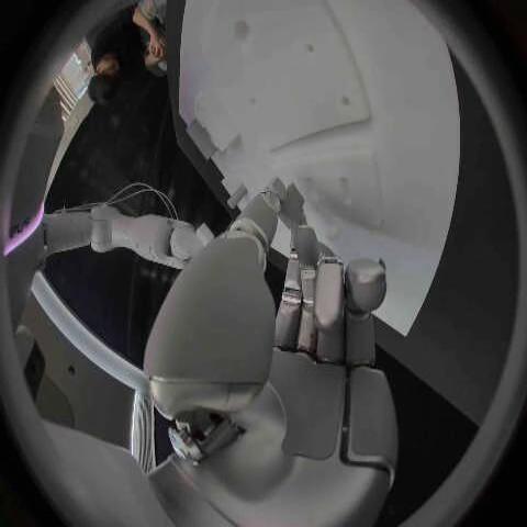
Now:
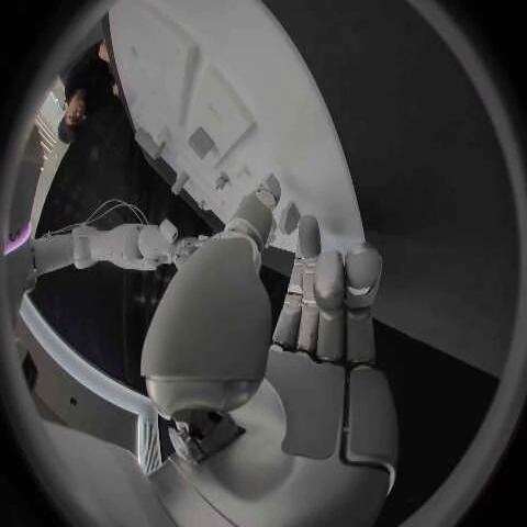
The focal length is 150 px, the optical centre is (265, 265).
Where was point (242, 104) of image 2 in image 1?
[379, 201]
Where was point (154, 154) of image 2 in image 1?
[208, 155]
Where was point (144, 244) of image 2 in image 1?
[177, 245]
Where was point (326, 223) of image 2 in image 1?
[391, 297]
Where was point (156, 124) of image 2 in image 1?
[224, 126]
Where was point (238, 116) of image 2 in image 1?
[373, 211]
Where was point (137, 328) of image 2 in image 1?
[144, 306]
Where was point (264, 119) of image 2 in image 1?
[391, 223]
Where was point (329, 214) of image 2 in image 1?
[397, 294]
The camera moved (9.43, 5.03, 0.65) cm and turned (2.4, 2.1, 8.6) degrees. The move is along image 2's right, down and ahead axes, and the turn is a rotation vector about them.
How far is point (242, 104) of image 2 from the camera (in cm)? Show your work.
Match in image 1: (379, 201)
Lens distortion: too large to triangulate
Depth ≈ 8.8 cm
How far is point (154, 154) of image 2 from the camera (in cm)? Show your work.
Match in image 1: (208, 155)
Lens distortion: too large to triangulate
Depth ≈ 21.9 cm
